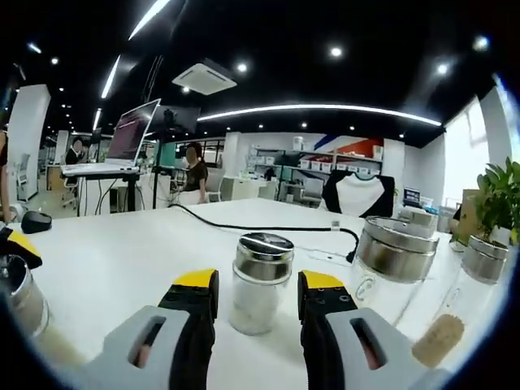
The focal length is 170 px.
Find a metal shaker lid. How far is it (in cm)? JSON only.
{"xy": [264, 253], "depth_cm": 11.1}
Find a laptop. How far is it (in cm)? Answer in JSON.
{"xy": [134, 122], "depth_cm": 46.9}
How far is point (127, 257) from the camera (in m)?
0.19
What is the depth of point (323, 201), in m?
1.02
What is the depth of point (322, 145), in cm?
485.8
